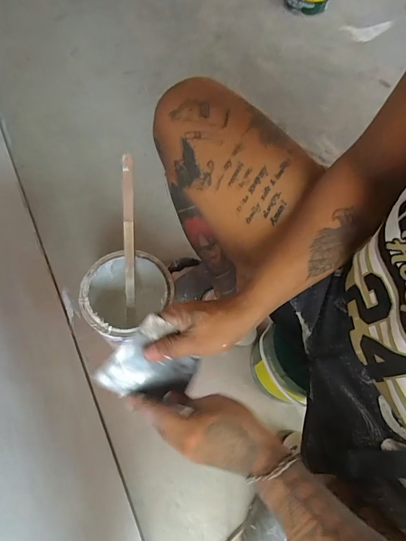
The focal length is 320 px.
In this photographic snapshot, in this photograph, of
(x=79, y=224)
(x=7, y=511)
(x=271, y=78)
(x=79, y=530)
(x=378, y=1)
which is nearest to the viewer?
(x=7, y=511)

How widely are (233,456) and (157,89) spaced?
1.220 metres

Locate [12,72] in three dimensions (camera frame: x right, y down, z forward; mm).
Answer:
(-650, -659, 1159)

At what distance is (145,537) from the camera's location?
0.549m

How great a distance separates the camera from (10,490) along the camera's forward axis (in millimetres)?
343

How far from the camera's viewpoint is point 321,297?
17.08 inches

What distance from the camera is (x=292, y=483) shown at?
0.908 feet

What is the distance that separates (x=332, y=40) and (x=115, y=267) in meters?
1.329

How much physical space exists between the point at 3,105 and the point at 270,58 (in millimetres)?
927

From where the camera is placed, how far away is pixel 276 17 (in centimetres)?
139.9

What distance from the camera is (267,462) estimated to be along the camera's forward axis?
297 mm

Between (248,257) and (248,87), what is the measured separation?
878 millimetres

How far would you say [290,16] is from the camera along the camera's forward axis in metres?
1.394

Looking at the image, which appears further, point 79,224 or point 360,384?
point 79,224

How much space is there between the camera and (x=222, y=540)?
568mm

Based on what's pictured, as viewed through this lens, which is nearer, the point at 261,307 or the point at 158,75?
the point at 261,307

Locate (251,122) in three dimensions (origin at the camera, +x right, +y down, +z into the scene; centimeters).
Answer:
(6.0, -18.5, 44.3)

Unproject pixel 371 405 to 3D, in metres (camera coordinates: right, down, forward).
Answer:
(0.186, 0.152, 0.352)

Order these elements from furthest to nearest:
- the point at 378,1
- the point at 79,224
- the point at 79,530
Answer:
the point at 378,1, the point at 79,224, the point at 79,530

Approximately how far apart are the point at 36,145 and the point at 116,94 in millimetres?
342

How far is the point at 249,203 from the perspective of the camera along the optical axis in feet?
1.460

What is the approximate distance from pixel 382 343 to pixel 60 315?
2.096 feet
